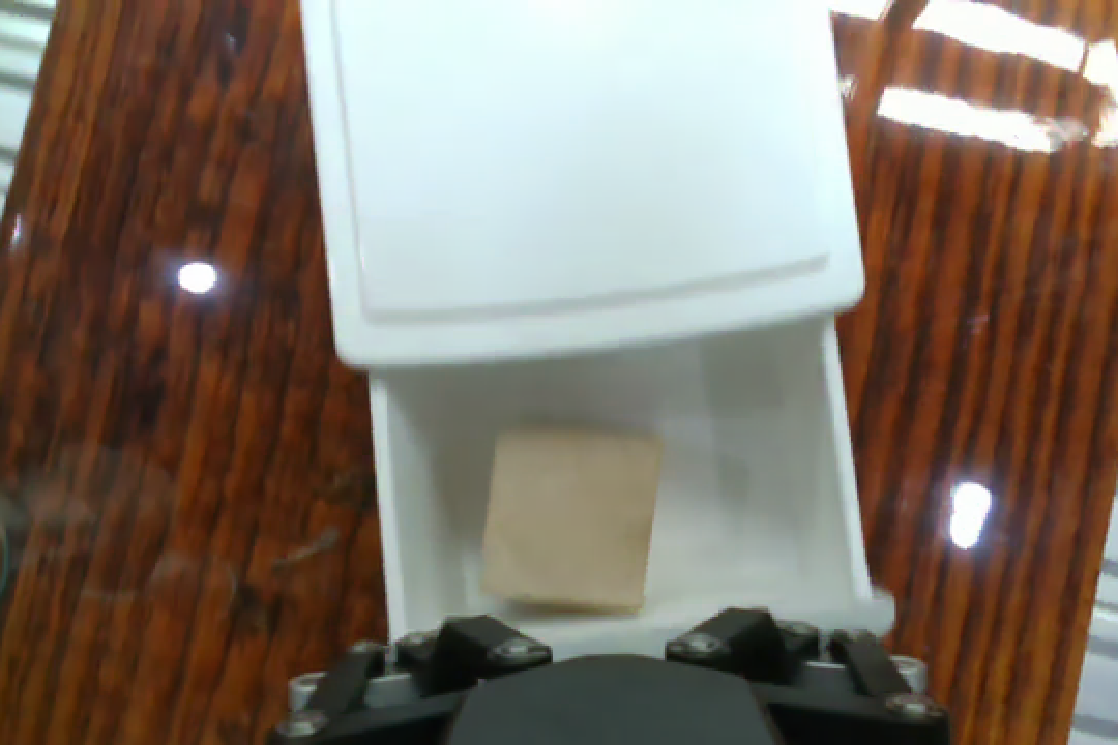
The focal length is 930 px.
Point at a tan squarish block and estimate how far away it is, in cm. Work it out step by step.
Pixel: (574, 479)
Opposite edges: (560, 606), (581, 429)
Span in pixels = sqrt((581 - 560)^2 + (606 - 429)^2) = 178 px
Physical span: about 5.9 cm
Distance = focal length * physical span / span in pixels = 930 * 5.9 / 178 = 30.8 cm
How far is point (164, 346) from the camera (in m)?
0.486
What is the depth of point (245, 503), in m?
0.481
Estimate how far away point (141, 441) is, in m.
0.483
